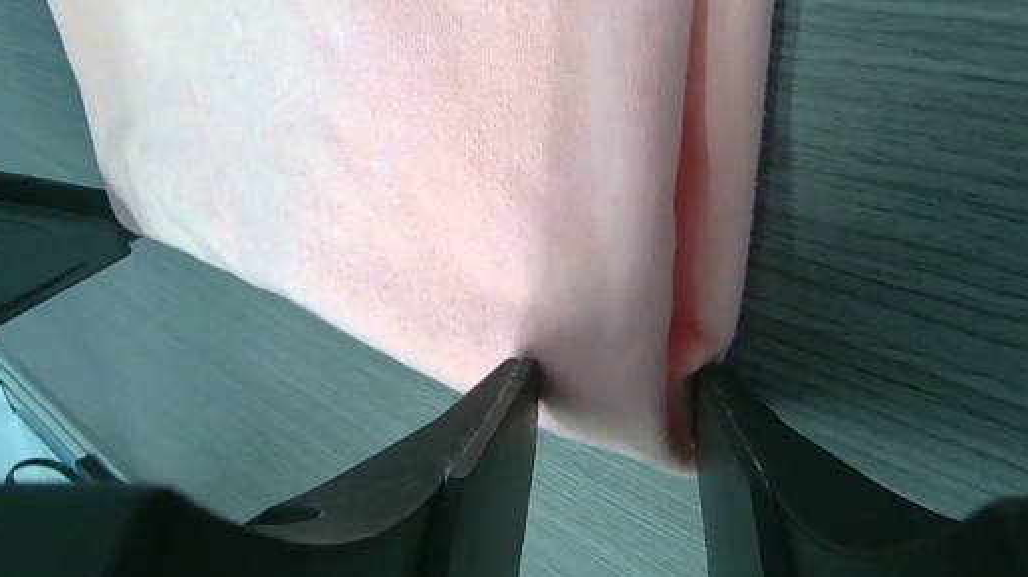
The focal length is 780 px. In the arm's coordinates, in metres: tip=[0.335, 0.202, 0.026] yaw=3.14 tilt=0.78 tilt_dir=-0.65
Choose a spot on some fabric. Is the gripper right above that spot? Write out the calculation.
Fabric: pixel (417, 68)
Where the gripper would land: (611, 378)
Error right in the picture ≈ -0.048 m
Error up in the picture ≈ 0.053 m
Picture right, in the arm's axes = (cos(yaw), sin(yaw)) = (cos(3.14), sin(3.14)) = (-1.000, 0.002)
Picture up, in the arm's axes = (-sin(yaw), cos(yaw)) = (-0.002, -1.000)
Move = error right × picture right + error up × picture up = -0.048 × (-1.000, 0.002) + 0.053 × (-0.002, -1.000) = (0.048, -0.053) m
New position = tip + move = (0.335, 0.202) + (0.048, -0.053) = (0.383, 0.149) m
Distance to move = √(0.048² + (-0.053)²) = 0.072 m
Lined up (within 0.02 m)? 0.072 ≥ 0.02, so no
